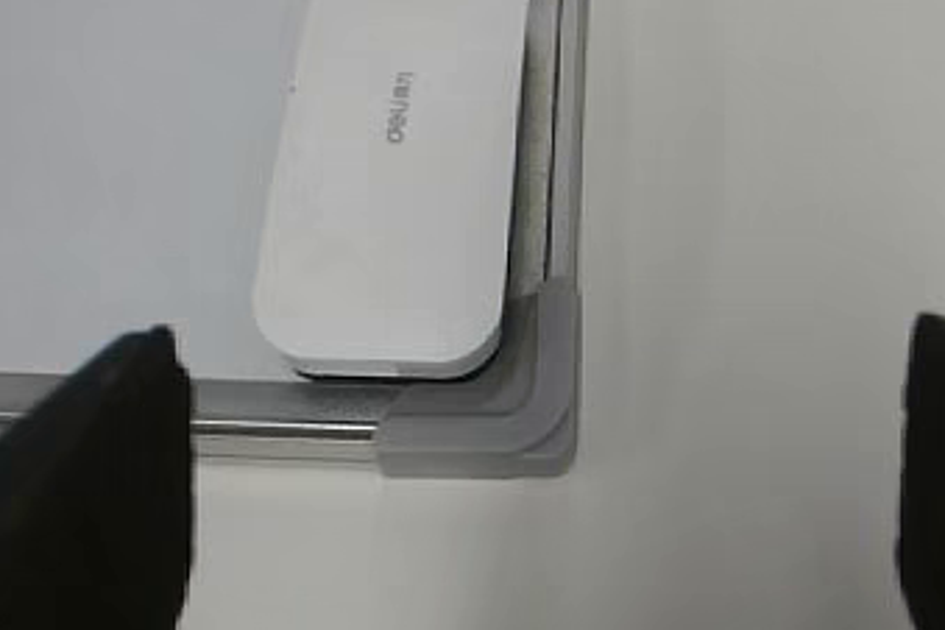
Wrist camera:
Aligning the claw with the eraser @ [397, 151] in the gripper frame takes 3.5 centimeters to the left and 8.7 centimeters down.
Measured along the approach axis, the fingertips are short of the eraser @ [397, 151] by 24.1 centimeters.
